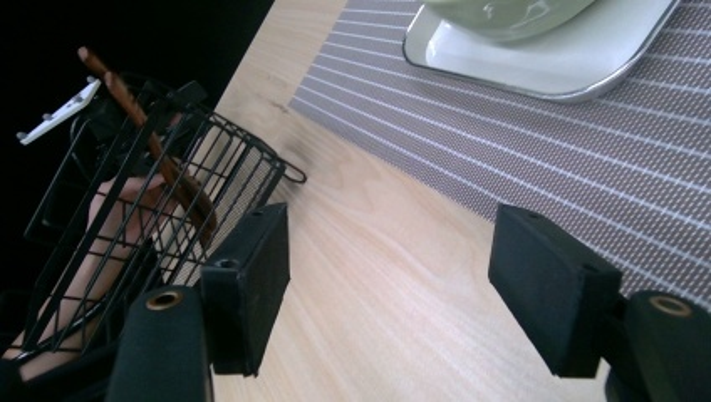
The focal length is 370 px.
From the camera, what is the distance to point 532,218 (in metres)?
0.09

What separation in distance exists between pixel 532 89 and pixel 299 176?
20.4 cm

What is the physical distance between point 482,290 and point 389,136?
0.13 meters

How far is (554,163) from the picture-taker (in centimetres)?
18.0

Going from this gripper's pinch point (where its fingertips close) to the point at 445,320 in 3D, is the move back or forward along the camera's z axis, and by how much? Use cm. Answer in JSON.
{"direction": "forward", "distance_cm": 7.9}

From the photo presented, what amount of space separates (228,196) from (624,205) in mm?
360

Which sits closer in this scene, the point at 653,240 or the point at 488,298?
the point at 653,240

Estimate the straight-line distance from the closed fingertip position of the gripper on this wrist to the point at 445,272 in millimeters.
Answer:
103

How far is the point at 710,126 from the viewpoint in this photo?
0.471ft

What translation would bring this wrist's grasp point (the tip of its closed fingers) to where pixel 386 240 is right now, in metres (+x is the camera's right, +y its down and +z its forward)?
(0.012, 0.019, 0.124)

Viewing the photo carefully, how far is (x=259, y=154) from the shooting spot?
0.40 m

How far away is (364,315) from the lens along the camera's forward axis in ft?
0.75

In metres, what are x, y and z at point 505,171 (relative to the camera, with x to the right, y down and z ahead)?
(0.081, -0.016, 0.195)

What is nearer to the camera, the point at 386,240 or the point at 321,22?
the point at 386,240

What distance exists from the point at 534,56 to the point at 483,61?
1.25 inches

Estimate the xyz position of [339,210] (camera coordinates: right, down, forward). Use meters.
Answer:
(-0.012, 0.007, 0.278)

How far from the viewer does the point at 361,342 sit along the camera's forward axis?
8.80 inches

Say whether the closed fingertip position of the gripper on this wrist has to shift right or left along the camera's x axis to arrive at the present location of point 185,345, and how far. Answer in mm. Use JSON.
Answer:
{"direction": "left", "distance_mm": 34}

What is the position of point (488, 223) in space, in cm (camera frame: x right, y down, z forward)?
(7.1, 1.2, 19.3)

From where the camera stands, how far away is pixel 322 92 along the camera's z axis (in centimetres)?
35.2

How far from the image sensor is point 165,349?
5.4 centimetres

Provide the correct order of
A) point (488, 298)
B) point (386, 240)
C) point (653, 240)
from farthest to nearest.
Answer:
point (386, 240) → point (488, 298) → point (653, 240)

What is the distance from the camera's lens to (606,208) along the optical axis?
0.518 ft

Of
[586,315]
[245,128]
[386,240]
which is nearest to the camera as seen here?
[586,315]

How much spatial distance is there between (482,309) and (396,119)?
147 mm

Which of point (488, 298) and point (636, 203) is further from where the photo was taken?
point (488, 298)

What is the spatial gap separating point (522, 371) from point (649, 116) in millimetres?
125
